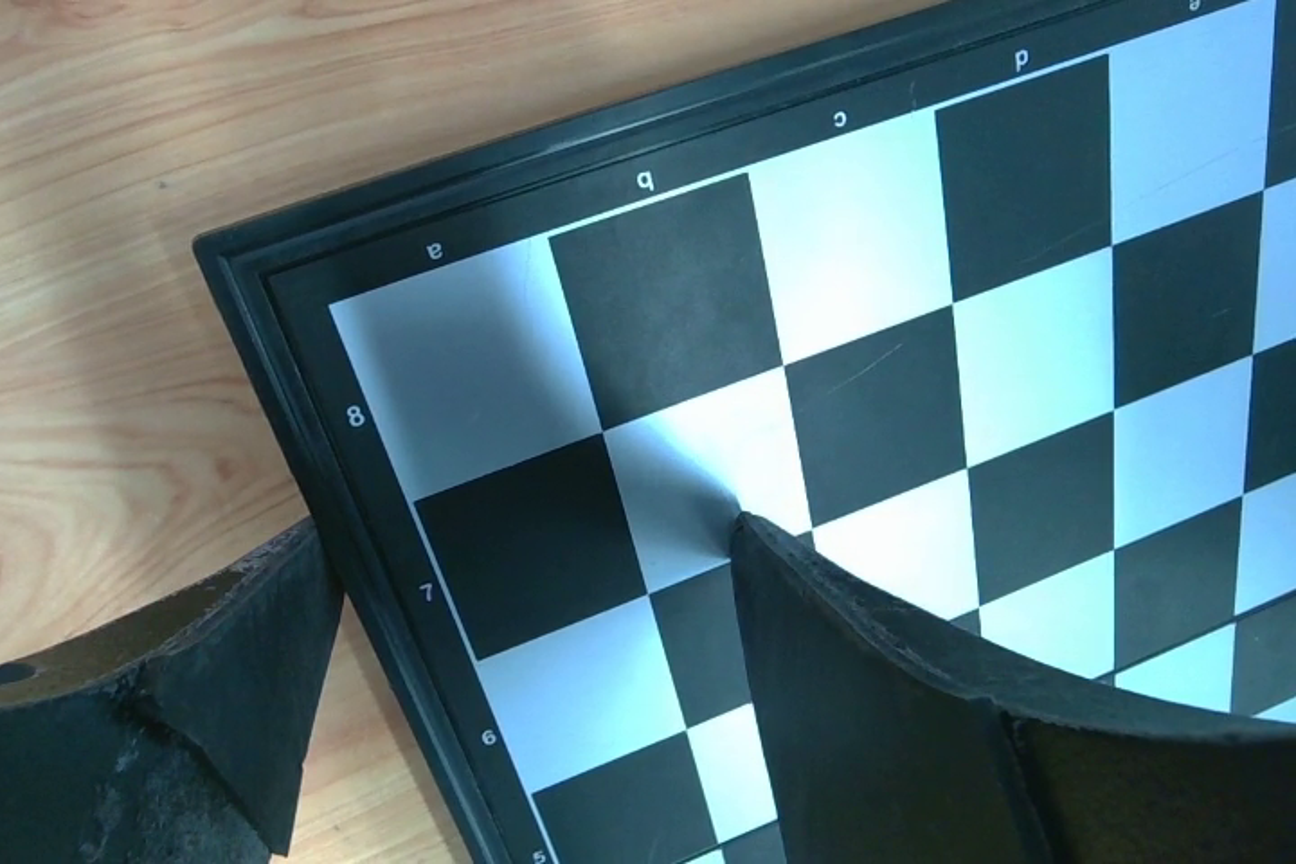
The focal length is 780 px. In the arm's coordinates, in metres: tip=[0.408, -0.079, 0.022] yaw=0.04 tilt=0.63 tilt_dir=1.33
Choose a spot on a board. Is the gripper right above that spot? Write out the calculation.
Board: at (864, 296)
Spot straight below the gripper: (538, 528)
Gap right in the picture ≈ 0.062 m
Gap up in the picture ≈ 0.045 m
Picture right, in the arm's axes = (cos(yaw), sin(yaw)) = (cos(0.04), sin(0.04)) = (0.999, 0.040)
Picture up, in the arm's axes = (-sin(yaw), cos(yaw)) = (-0.040, 0.999)
Move = gap right × picture right + gap up × picture up = 0.062 × (0.999, 0.040) + 0.045 × (-0.040, 0.999) = (0.060, 0.047) m
Goal = tip + move = (0.408, -0.079) + (0.060, 0.047) = (0.468, -0.032) m
Distance to move = √(0.060² + 0.047²) = 0.076 m
Lined up (within 0.02 m)? 0.076 ≥ 0.02, so no
